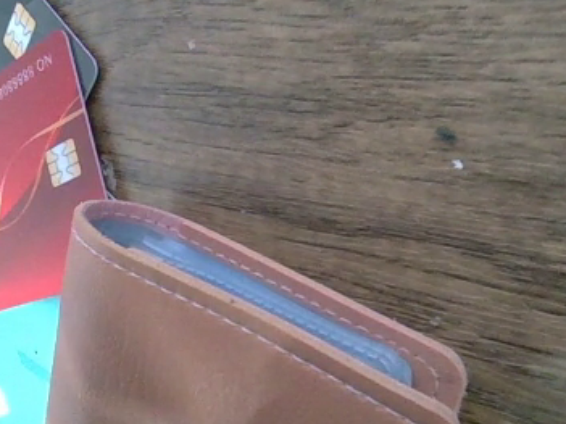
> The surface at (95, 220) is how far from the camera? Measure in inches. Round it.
Approx. 4 inches
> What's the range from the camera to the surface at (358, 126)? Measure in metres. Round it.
Approx. 0.10 metres
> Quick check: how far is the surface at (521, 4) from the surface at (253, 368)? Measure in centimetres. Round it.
Approx. 6 centimetres
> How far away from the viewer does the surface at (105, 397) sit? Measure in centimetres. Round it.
Approx. 11 centimetres
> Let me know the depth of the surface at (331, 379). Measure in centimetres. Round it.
Approx. 9 centimetres
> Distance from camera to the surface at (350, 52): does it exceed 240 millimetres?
No
